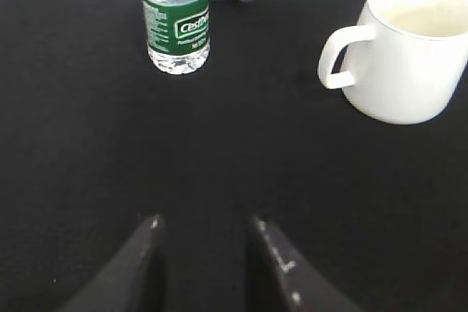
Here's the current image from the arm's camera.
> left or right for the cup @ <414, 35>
right
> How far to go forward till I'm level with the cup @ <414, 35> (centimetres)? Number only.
22.2
